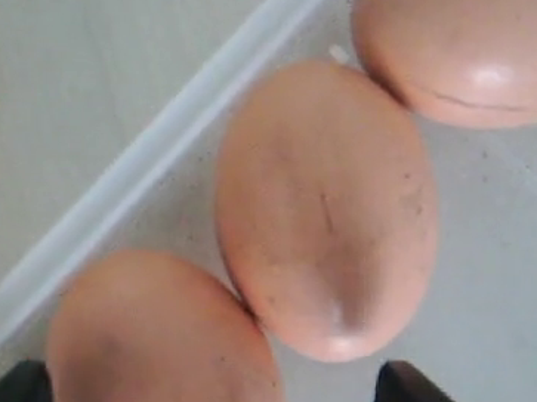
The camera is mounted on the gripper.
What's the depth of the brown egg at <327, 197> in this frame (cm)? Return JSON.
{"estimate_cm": 12.5}
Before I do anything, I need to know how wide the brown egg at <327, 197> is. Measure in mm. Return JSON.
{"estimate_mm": 40}
